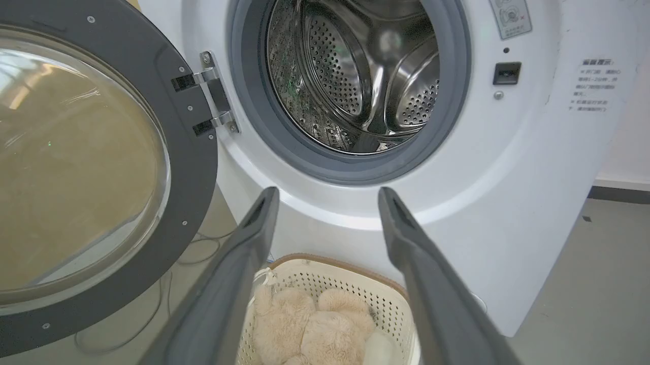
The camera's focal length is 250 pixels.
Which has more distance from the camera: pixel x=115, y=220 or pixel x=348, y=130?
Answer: I think pixel x=348, y=130.
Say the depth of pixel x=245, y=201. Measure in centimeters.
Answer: I'd say 55.2 cm.
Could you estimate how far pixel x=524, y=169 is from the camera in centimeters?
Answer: 26.6 cm.
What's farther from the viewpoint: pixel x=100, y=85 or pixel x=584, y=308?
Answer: Pixel x=584, y=308 is the farther one.
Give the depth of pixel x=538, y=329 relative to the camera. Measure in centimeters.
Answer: Depth: 45.1 cm.
